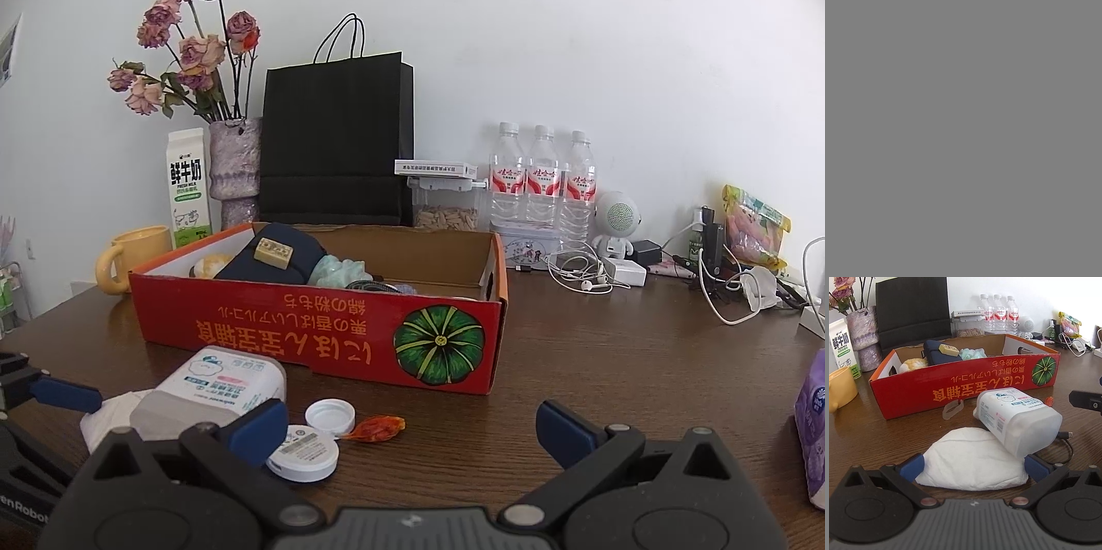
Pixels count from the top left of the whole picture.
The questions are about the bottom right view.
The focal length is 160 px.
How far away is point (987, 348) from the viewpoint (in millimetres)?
434

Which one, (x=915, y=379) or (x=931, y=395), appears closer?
(x=915, y=379)

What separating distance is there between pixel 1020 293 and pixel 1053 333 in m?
0.279

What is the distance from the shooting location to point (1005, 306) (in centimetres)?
55.9

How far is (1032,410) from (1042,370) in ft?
0.520

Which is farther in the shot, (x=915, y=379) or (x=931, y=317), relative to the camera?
(x=931, y=317)

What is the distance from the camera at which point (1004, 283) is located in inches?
20.19

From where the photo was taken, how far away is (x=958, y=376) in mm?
221

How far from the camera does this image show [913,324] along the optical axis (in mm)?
455

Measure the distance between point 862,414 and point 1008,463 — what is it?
10.68 inches

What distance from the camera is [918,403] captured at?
0.229m

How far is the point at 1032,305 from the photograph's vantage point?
1.955 feet

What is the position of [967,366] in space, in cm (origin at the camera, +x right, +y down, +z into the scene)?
(0.3, -6.6, 21.5)

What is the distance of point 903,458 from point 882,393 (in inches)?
3.93

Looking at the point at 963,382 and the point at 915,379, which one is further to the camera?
the point at 963,382

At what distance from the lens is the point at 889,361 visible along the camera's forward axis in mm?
296

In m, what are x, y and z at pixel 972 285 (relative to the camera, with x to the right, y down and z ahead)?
(0.019, -0.543, 0.498)
